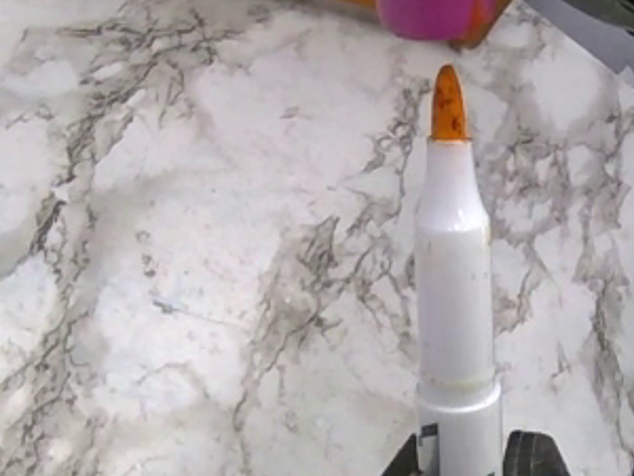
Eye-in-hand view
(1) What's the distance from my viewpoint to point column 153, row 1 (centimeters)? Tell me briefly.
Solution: 52.1 cm.
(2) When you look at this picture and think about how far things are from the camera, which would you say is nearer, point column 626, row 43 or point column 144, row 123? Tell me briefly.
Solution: It looks like point column 144, row 123 is nearer.
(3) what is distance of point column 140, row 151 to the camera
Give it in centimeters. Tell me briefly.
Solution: 46.0 cm.
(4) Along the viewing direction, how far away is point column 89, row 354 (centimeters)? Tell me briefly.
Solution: Approximately 39.1 cm.
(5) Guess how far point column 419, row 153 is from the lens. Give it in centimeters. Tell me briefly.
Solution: That's 54.1 cm.
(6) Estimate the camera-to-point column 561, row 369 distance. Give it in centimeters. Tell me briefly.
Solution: Roughly 48.8 cm from the viewpoint.
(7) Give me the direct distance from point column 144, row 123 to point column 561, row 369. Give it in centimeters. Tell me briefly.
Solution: Around 24.6 cm.
